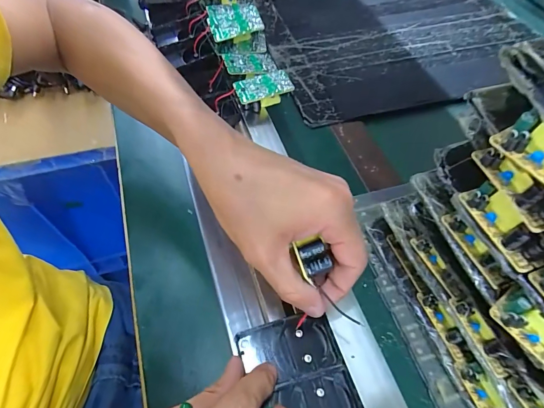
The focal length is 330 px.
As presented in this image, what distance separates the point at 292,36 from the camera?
22.59 inches

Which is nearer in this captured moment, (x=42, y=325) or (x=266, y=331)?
(x=266, y=331)

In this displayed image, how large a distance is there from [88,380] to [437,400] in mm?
369

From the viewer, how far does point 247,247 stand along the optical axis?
0.712 feet

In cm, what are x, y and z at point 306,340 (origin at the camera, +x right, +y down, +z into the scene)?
(2.7, 10.9, 26.7)

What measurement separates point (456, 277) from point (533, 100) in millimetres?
152

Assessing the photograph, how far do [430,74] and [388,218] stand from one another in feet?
1.070

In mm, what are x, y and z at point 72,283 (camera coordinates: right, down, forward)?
(-269, 107, 425)

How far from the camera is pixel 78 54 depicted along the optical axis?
27.2 centimetres

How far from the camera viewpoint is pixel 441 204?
0.288 metres

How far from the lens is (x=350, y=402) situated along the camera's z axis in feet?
0.786

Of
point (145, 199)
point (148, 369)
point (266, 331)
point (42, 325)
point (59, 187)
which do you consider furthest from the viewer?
point (59, 187)

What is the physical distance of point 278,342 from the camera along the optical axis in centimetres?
26.9

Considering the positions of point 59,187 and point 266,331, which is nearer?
point 266,331

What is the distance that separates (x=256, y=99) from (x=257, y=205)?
204 millimetres

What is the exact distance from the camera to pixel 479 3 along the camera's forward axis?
65.5 centimetres

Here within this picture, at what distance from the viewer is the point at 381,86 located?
512 millimetres

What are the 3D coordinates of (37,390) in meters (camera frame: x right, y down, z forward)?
(-0.243, 0.193, 0.326)

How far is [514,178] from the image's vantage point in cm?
21.8

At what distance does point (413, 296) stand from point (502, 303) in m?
0.095

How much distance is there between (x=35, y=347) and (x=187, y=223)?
0.206 meters

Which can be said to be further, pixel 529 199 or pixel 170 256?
pixel 170 256

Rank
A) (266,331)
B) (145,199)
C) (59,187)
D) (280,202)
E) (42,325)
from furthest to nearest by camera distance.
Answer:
(59,187)
(145,199)
(42,325)
(266,331)
(280,202)
